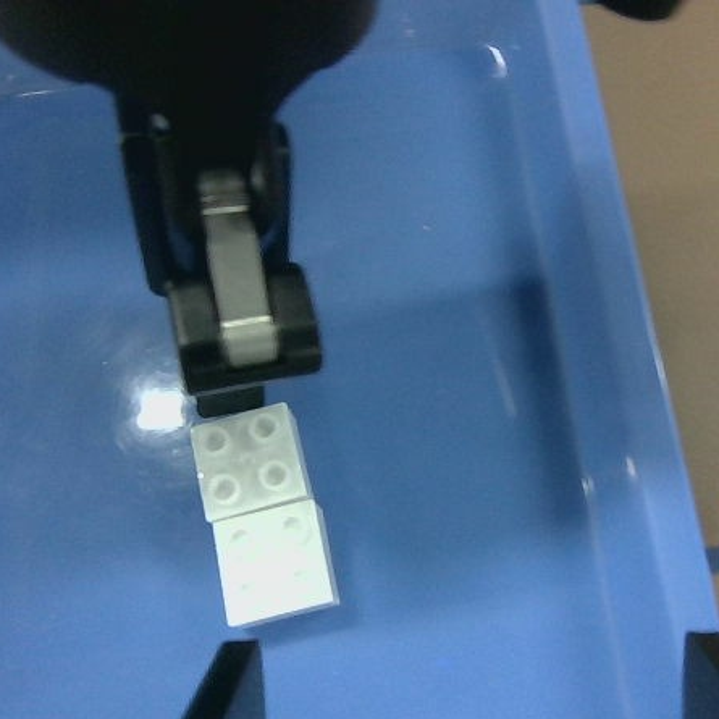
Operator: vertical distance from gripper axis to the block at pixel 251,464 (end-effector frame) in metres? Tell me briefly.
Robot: Roughly 0.026 meters up.
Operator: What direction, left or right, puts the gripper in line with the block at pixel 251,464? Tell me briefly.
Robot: Left!
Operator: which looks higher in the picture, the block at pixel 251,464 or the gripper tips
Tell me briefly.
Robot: In the picture, the block at pixel 251,464 appears higher than the gripper tips.
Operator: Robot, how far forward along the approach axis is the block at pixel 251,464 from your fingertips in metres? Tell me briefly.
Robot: The block at pixel 251,464: 0.075 meters.
